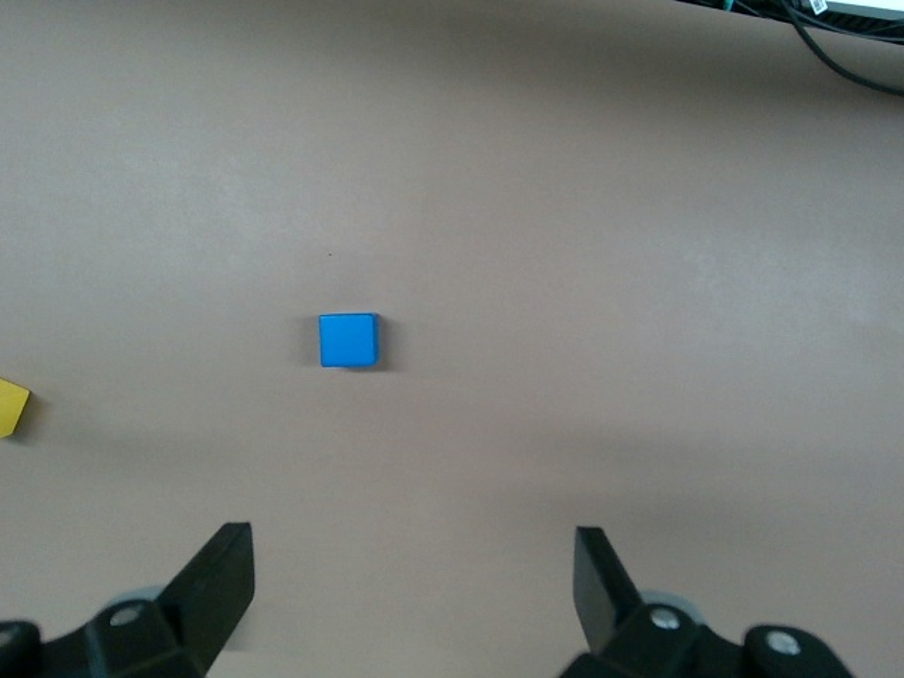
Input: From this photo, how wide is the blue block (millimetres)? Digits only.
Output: 55
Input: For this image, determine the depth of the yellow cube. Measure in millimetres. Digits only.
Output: 531
